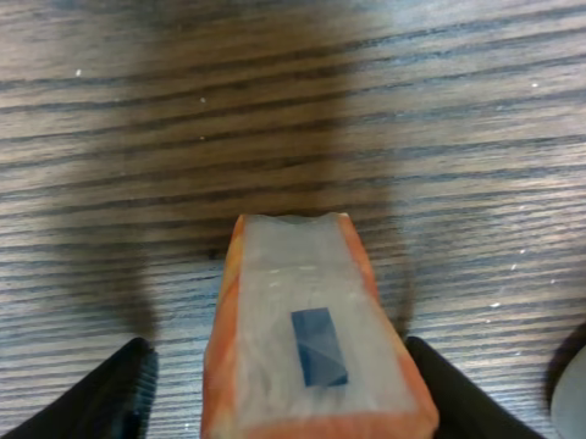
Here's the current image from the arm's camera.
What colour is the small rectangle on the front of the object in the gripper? The small rectangle is dark blue.
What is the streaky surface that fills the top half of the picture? A wood-grain surface
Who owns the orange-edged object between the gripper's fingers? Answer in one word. Unknown
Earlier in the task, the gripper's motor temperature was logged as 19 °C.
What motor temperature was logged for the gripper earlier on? The gripper's motor temperature was logged as 19 °C.
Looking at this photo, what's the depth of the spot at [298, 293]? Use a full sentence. The spot at [298, 293] sits 6.6 cm from the camera.
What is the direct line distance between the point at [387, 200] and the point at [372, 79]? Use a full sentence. Going straight from the point at [387, 200] to the point at [372, 79] covers 2.5 cm.
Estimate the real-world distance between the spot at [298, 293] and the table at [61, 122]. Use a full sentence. The segment joining the spot at [298, 293] and the table at [61, 122] has a length of 5.7 cm.
